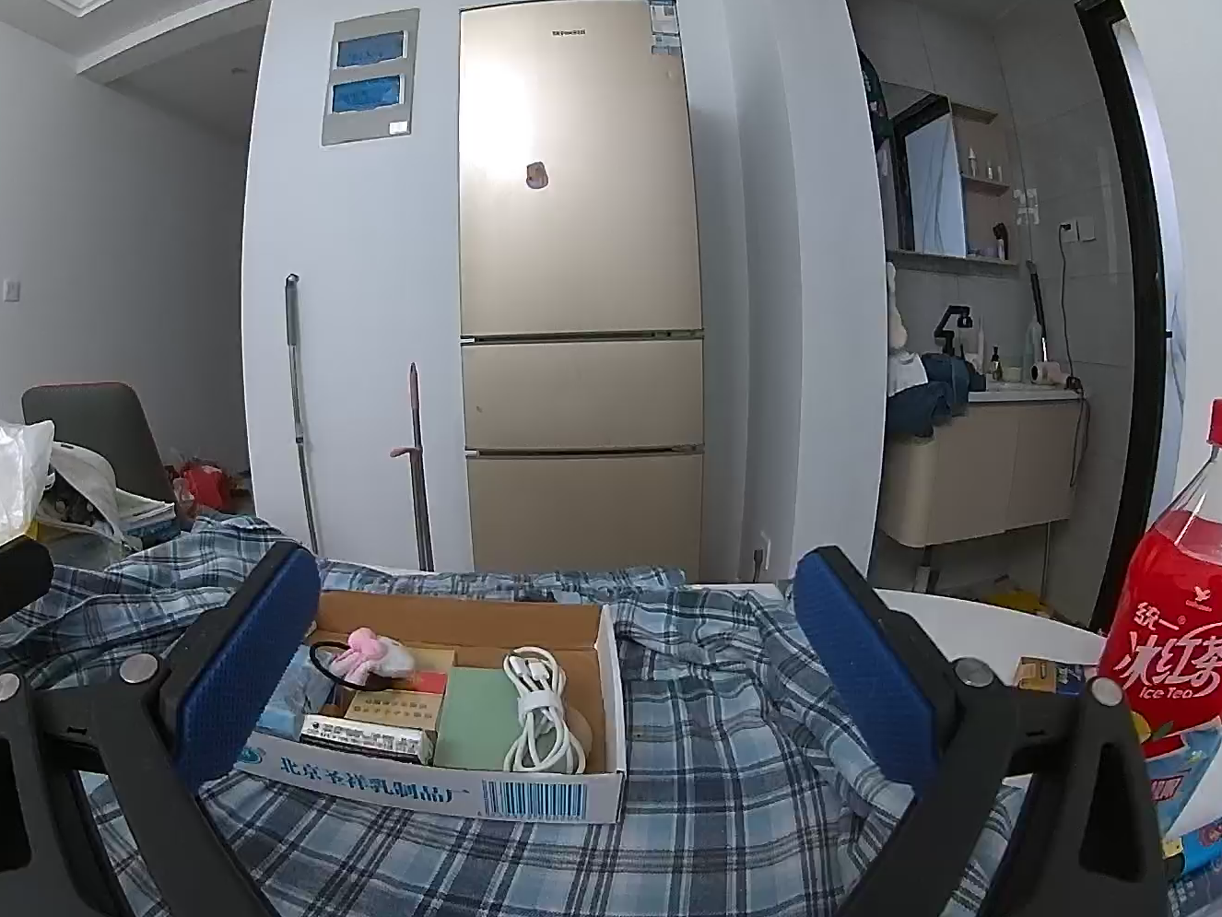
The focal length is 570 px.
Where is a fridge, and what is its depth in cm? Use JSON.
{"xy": [581, 299], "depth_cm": 118.3}
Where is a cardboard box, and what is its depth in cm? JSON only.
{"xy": [479, 631], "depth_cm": 39.3}
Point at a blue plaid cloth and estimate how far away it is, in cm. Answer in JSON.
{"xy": [761, 806], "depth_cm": 21.3}
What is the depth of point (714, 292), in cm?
166.7
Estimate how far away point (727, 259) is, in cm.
165.7
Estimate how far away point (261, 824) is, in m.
0.19
